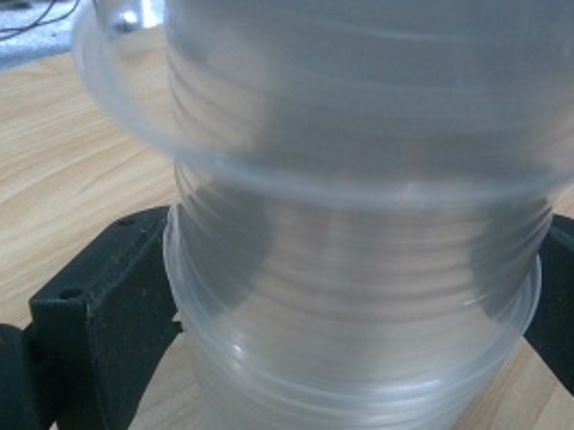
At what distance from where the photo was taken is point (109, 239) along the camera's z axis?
0.083m

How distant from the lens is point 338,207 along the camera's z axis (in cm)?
6.5

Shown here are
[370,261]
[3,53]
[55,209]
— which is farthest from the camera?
[3,53]

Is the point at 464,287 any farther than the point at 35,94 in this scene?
No

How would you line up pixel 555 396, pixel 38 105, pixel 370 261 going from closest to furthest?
1. pixel 370 261
2. pixel 555 396
3. pixel 38 105

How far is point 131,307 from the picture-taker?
2.99 inches

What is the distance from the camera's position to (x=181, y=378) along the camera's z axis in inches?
6.68

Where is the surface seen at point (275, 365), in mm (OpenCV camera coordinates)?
(-2, 26, 82)

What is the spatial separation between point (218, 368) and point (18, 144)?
231mm

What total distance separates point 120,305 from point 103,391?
1.3cm

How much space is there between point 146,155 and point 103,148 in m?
0.025

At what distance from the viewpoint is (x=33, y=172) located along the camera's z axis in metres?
0.248

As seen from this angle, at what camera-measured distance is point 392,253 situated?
68 millimetres

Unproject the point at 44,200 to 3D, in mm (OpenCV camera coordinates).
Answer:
(-118, -7, 234)

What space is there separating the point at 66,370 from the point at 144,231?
0.091ft

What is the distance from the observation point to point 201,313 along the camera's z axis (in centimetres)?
8.8

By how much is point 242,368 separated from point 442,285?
3.9 cm

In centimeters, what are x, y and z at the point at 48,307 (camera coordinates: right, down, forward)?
(-3.2, 1.2, 6.4)

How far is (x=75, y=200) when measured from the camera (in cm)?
23.4

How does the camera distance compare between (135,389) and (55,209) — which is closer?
(135,389)

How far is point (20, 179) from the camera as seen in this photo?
0.244m

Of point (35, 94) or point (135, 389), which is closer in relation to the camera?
point (135, 389)

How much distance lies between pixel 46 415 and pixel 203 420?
0.106 m
